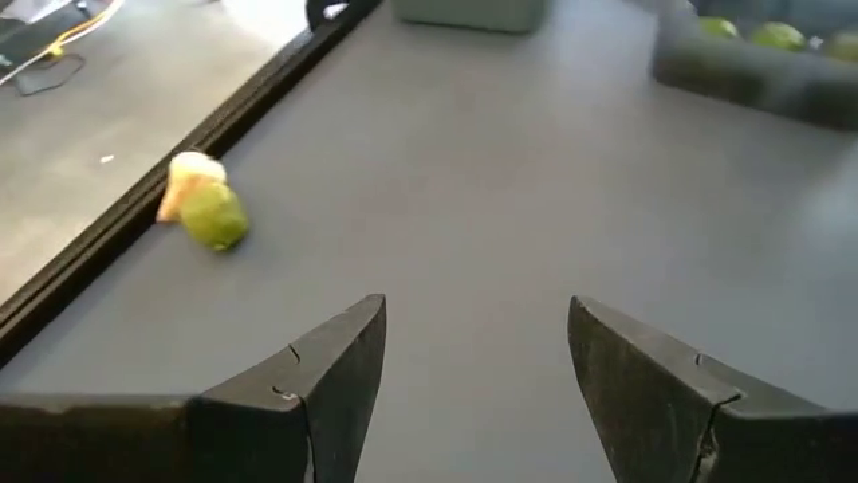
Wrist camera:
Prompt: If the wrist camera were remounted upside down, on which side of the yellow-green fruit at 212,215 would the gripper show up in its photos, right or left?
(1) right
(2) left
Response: (2)

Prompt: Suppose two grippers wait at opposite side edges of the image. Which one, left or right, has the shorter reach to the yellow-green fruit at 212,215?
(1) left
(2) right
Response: (1)

